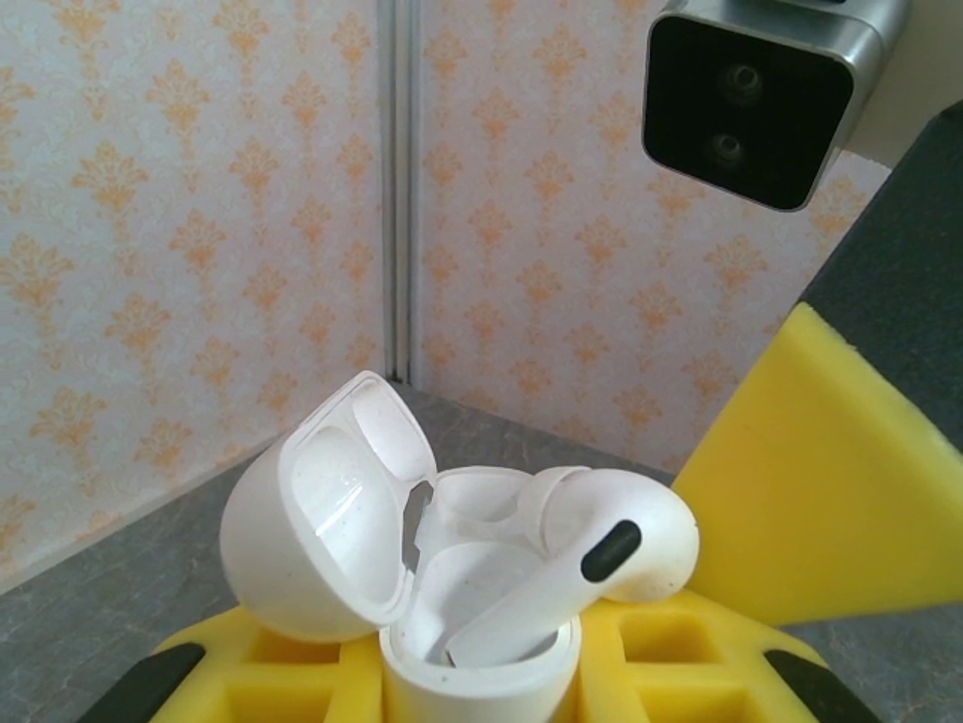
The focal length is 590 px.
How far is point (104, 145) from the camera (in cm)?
46.2
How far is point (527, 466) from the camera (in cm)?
62.8
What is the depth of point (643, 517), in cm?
6.3
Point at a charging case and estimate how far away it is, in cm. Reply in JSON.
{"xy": [349, 543], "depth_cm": 6.1}
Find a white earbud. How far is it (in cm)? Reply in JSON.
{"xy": [617, 535], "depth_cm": 6.1}
